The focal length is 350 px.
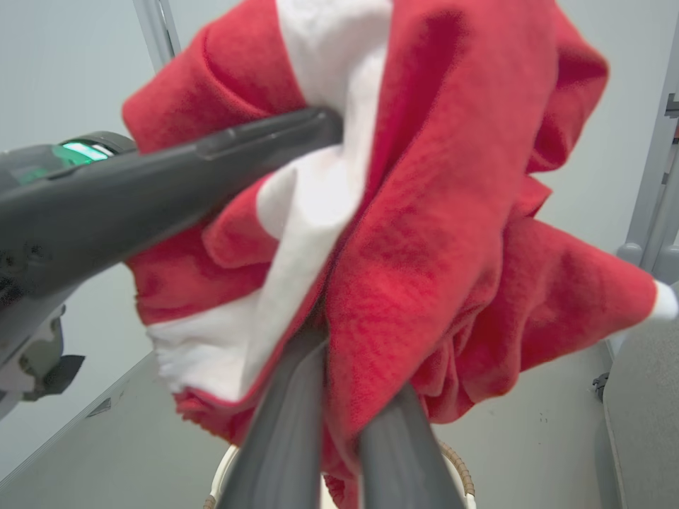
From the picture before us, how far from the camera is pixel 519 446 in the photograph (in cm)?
55.1

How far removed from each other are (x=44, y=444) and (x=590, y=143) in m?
1.073

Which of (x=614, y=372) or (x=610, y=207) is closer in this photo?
(x=614, y=372)

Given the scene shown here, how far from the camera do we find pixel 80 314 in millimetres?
609

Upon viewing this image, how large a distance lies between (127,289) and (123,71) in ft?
1.394

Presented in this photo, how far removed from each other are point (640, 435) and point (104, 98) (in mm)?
919

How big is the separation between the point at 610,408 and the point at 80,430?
3.009ft

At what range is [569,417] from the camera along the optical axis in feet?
1.915

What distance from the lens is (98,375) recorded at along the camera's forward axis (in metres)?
0.650

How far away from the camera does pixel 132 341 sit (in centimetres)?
70.8

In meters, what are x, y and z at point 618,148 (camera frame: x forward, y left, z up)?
(0.570, -0.459, 0.175)

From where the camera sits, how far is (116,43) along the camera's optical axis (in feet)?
2.024

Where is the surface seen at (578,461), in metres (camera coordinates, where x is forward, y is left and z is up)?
(0.518, -0.359, -0.310)

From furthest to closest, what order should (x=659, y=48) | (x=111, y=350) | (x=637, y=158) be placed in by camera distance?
(x=111, y=350), (x=637, y=158), (x=659, y=48)

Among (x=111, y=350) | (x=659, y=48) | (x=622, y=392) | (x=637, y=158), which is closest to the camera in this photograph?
(x=622, y=392)

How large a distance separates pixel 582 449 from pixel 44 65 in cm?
104.2

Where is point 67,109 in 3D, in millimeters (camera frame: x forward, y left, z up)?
(561, 463, 247)

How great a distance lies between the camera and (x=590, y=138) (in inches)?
22.83

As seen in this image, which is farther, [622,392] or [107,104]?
[107,104]

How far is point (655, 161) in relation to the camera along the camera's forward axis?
0.558m

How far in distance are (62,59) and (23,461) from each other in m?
0.689

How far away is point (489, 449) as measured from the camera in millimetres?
555

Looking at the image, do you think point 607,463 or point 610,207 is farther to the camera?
point 610,207
